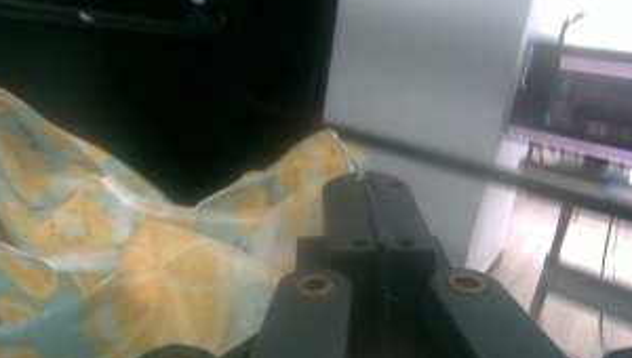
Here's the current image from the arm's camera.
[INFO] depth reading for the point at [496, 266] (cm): 245
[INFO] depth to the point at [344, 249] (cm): 8
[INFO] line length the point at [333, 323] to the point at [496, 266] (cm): 261
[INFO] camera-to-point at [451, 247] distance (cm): 186
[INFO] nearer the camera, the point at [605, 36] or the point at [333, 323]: point at [333, 323]
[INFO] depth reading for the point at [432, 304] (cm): 7
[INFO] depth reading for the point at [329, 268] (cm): 8
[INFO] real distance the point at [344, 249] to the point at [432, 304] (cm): 2
